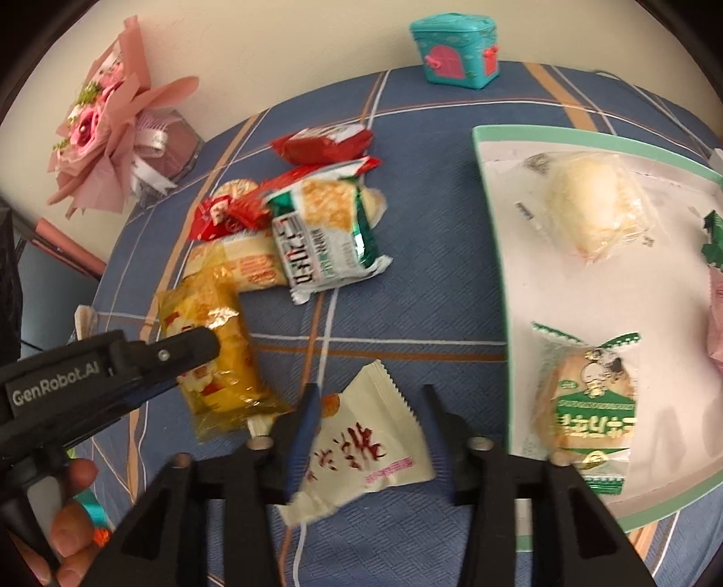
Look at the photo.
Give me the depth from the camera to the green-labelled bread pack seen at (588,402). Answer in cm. Maybe 8.4 cm.
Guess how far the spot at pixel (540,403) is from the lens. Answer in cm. 10.1 cm, roughly.
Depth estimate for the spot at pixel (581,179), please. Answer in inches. Around 3.5 in.
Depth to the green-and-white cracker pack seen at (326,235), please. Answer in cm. Estimated at 14.3 cm.
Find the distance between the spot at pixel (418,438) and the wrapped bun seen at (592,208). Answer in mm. The distance is about 137 mm.
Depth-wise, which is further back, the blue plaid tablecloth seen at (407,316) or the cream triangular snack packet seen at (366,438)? Probably the blue plaid tablecloth.
